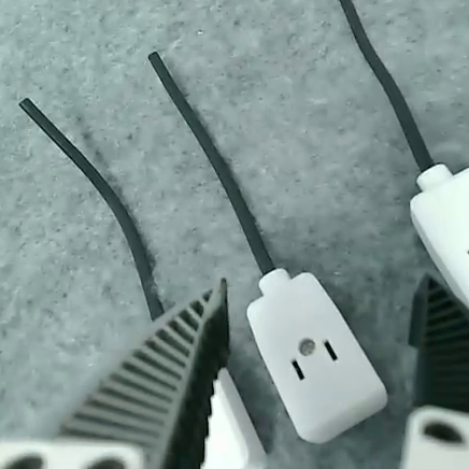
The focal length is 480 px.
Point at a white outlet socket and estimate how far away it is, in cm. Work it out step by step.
Position in the image: (315, 356)
Endpoints: (262, 277), (351, 426)
Span in the image = sqrt((351 - 262)^2 + (426 - 277)^2) = 174 px
True span: about 5.8 cm
Depth = focal length * true span / span in the image = 480 * 5.8 / 174 = 16.0 cm
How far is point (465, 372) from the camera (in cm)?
8.7
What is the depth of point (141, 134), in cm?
23.8
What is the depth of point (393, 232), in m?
0.187
